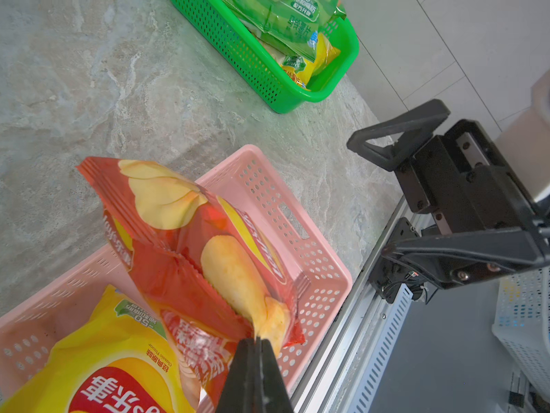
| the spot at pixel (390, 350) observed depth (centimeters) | 45.5 |
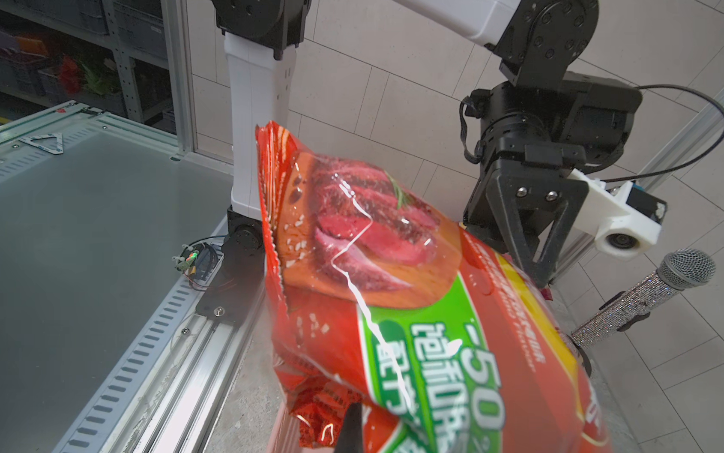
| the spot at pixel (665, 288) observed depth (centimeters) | 39.3 |
